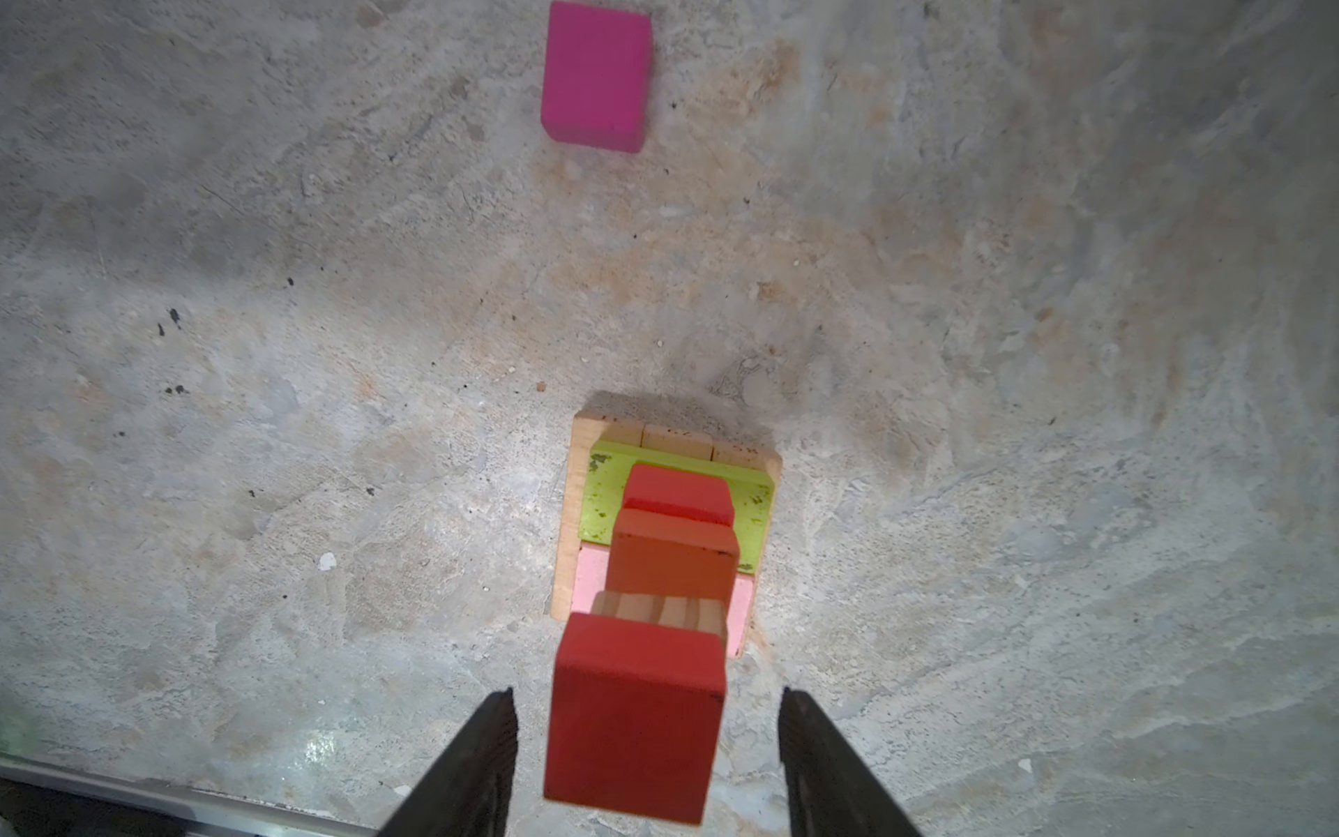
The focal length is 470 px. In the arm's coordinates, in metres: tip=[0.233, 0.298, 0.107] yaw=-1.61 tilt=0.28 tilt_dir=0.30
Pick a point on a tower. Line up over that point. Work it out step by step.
Tower: pixel (670, 559)
Going straight down, the gripper lands at: (639, 720)
Gap right in the picture ≈ 0.005 m
Gap up in the picture ≈ 0.024 m
Picture right, in the arm's axes = (cos(yaw), sin(yaw)) = (cos(-1.61), sin(-1.61)) = (-0.039, -0.999)
Picture up, in the arm's axes = (-sin(yaw), cos(yaw)) = (0.999, -0.039)
Move = gap right * picture right + gap up * picture up = 0.005 * (-0.039, -0.999) + 0.024 * (0.999, -0.039) = (0.024, -0.006) m
Target = tip + move = (0.233, 0.298) + (0.024, -0.006) = (0.257, 0.292) m
Length of the move = sqrt(0.024^2 + (-0.006)^2) = 0.025 m
Lined up to begin with (within 0.02 m)? 0.025 >= 0.02, so no
